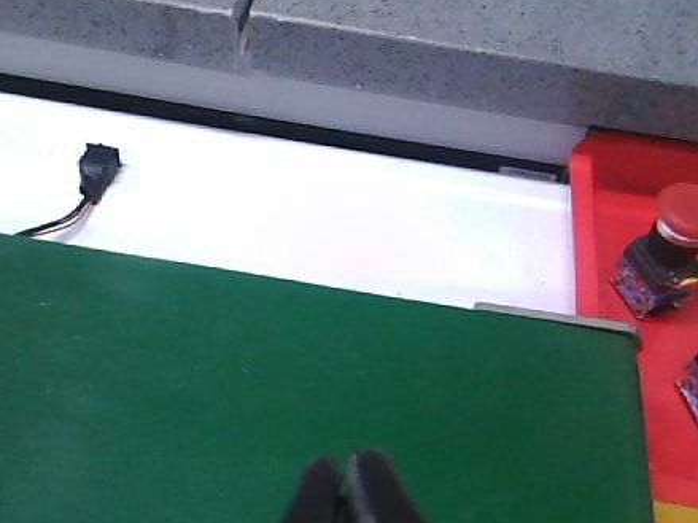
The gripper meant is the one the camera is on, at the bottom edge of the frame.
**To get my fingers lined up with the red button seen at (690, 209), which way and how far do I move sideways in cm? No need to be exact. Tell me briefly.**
About 17 cm right, I think.

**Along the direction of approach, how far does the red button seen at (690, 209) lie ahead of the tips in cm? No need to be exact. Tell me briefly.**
Around 30 cm to go.

